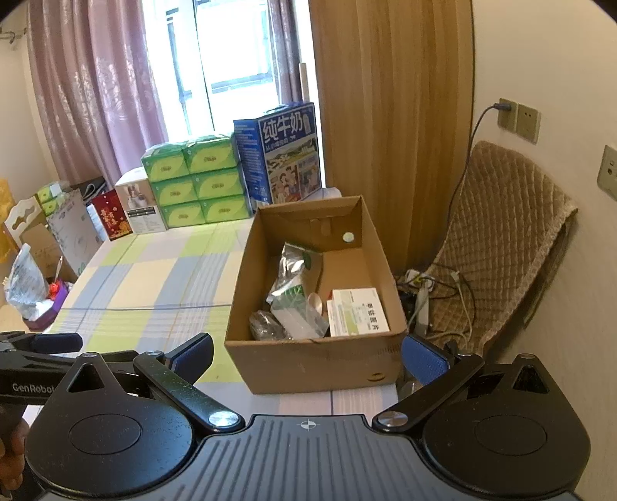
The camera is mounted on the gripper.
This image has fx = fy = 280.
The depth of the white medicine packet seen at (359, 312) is 0.421 m.
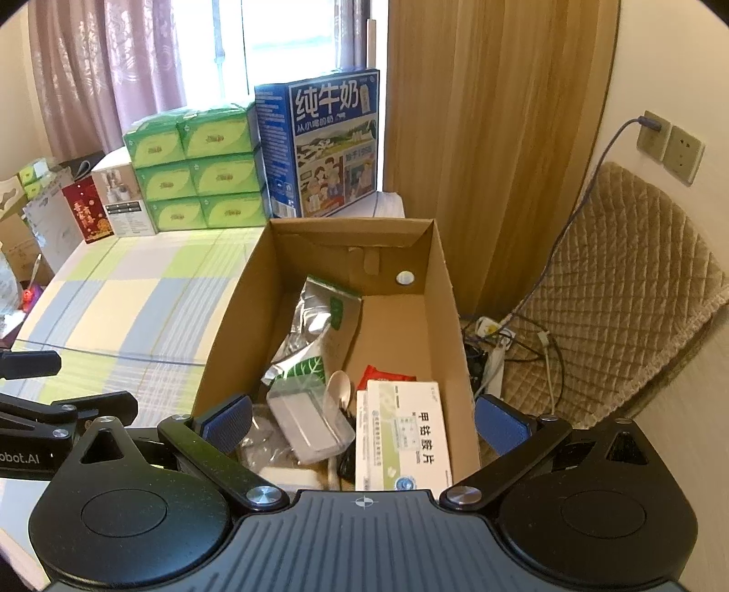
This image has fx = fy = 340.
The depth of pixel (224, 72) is 1.264 m.
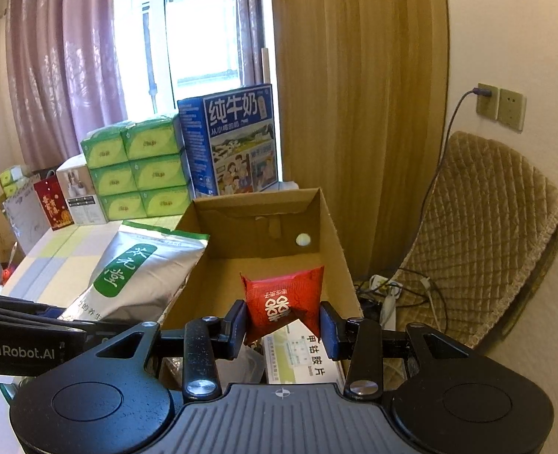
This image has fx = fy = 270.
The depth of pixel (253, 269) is 0.481 m.
